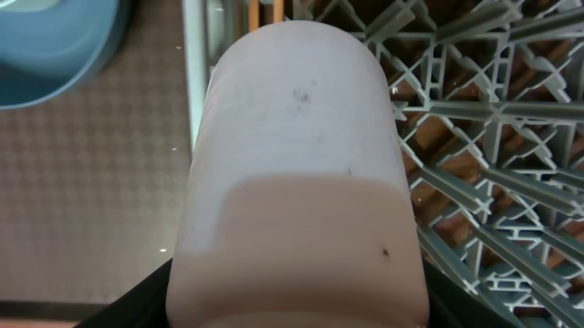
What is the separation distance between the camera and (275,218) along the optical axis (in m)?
0.062

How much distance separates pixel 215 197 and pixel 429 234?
222 mm

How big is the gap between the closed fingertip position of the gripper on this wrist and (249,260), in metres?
0.040

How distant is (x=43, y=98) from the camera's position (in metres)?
0.209

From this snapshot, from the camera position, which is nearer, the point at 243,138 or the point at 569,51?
the point at 243,138

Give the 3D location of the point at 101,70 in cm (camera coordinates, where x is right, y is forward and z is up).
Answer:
(-16.0, 25.1, 7.9)

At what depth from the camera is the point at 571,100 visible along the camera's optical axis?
0.735ft

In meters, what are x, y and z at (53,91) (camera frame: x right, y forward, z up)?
(-0.175, 0.218, 0.053)

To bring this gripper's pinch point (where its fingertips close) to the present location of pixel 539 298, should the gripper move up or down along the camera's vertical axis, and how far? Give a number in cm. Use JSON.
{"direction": "down", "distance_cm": 8.3}

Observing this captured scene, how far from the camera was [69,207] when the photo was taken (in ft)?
0.918

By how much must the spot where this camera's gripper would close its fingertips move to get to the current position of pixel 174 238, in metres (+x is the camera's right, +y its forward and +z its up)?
(-0.109, 0.188, -0.038)

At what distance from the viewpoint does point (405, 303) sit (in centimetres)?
6.1

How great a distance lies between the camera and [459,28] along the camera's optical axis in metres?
0.198

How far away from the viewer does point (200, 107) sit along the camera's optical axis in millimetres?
157

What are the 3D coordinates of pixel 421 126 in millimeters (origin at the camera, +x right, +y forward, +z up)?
(110, 247, 31)

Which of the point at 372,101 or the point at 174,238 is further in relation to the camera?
the point at 174,238

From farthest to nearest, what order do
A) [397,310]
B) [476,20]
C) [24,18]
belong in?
[24,18] > [476,20] > [397,310]

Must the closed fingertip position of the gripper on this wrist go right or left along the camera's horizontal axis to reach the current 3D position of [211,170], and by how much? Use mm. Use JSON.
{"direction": "left", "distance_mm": 19}

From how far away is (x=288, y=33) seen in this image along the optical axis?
0.299ft

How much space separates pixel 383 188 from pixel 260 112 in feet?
0.118

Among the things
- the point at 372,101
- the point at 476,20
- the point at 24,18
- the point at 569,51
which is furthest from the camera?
the point at 24,18

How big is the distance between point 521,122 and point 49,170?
1.340 ft

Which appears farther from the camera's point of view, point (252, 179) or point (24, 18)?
point (24, 18)

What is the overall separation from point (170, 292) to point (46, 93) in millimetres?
236

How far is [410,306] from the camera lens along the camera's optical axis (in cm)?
6.2

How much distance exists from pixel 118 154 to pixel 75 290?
0.156 meters

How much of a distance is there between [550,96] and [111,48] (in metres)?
0.336
